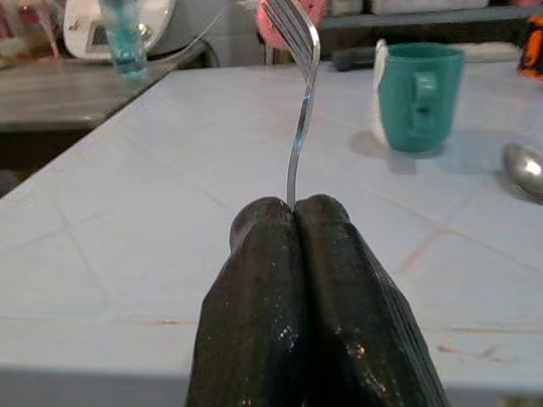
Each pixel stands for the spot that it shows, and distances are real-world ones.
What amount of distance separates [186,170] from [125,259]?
142mm

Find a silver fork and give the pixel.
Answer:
[308,58]

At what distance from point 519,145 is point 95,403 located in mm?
360

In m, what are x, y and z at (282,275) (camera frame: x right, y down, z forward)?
(0.002, 0.011, 0.065)

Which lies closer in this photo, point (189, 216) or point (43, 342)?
point (43, 342)

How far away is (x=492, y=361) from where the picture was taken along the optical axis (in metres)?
0.199

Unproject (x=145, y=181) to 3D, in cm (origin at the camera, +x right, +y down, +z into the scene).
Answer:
(-12.0, -2.1, 38.2)

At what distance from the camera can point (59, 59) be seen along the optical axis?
106.4cm

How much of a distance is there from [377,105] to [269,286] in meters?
0.359

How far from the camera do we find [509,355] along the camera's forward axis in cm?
20.1

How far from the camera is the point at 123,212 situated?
13.15 inches

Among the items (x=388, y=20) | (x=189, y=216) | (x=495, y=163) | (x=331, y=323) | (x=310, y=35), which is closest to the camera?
(x=331, y=323)

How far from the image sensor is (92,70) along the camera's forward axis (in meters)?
0.896

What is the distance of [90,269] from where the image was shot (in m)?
0.269

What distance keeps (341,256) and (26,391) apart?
21.6 centimetres

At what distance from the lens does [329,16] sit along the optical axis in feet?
2.654

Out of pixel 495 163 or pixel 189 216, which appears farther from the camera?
pixel 495 163

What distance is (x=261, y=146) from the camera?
0.444 m
